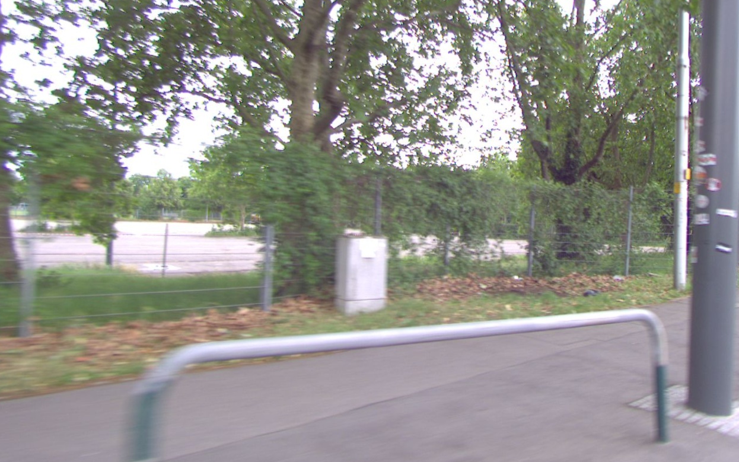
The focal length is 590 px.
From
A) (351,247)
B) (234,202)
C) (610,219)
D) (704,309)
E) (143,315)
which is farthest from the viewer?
(610,219)

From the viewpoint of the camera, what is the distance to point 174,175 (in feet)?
22.0

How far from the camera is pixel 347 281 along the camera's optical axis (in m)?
7.89

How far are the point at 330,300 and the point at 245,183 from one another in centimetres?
195

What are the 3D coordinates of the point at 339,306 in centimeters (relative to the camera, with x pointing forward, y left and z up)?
(792, 38, -96)

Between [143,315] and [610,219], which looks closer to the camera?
[143,315]

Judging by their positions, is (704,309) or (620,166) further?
(620,166)

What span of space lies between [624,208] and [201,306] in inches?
387

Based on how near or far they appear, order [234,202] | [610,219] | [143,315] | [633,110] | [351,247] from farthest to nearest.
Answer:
[633,110] > [610,219] > [351,247] > [234,202] > [143,315]

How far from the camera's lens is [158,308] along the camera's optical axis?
268 inches

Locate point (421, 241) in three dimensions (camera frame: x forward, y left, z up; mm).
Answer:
(10827, -976, -185)

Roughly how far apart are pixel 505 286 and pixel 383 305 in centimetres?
441

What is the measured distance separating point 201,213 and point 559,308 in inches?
195

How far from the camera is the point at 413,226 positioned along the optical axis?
10.5 meters

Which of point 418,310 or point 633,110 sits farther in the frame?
point 633,110

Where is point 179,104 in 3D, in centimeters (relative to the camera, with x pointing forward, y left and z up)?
(1937, 597, 387)

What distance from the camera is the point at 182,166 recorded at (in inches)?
266

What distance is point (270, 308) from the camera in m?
7.54

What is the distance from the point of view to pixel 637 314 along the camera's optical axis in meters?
7.95

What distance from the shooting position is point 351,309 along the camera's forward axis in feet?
25.6

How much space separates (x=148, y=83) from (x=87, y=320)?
1435 cm

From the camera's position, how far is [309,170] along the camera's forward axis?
7797 millimetres

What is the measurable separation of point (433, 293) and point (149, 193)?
501 cm
